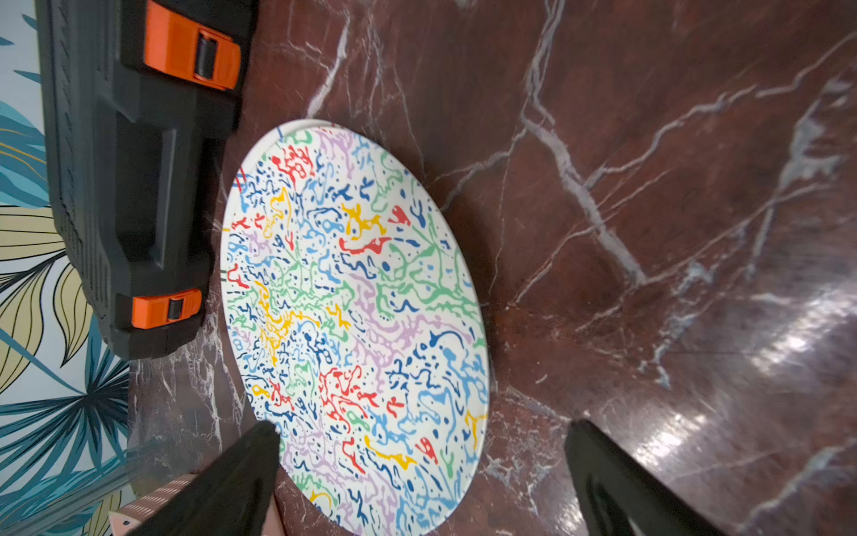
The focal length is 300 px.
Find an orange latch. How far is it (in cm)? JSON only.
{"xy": [189, 51], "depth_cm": 20.7}
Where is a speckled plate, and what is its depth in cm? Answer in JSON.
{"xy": [352, 306], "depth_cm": 19.7}
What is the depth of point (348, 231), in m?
0.19
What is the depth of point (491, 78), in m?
0.14
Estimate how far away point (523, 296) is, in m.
0.15
